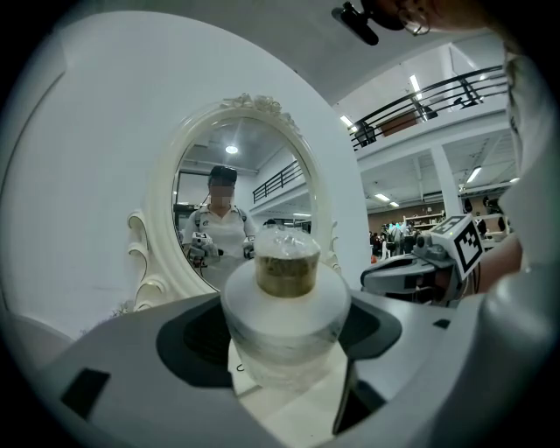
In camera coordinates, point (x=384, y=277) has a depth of 14.7 cm.
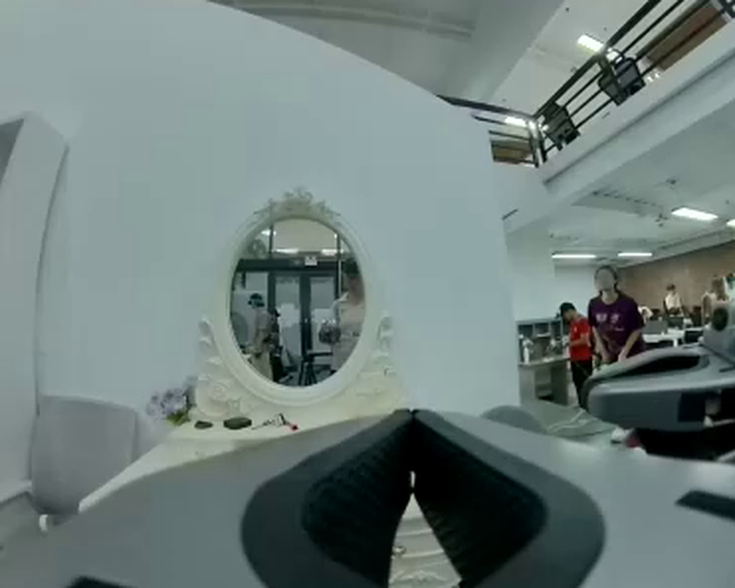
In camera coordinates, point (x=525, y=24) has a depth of 258.4 cm.
